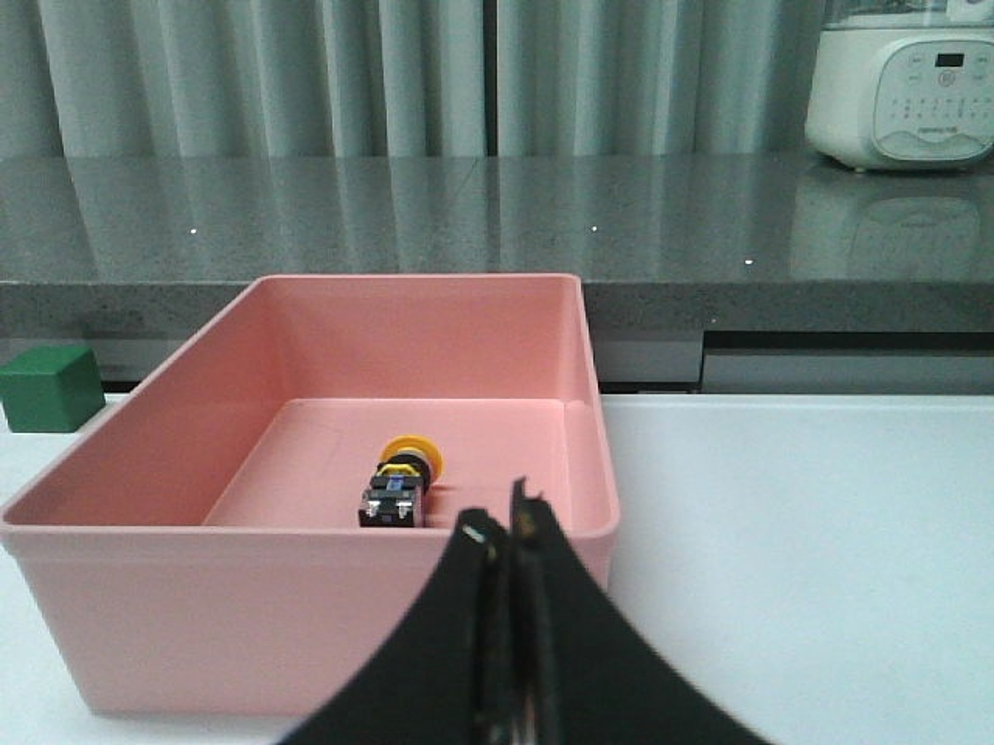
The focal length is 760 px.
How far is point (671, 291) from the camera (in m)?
0.58
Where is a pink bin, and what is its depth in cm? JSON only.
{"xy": [205, 573], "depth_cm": 29.4}
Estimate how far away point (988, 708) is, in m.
0.33
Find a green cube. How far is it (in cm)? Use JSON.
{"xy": [50, 384], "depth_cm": 55.1}
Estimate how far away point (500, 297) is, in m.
0.57
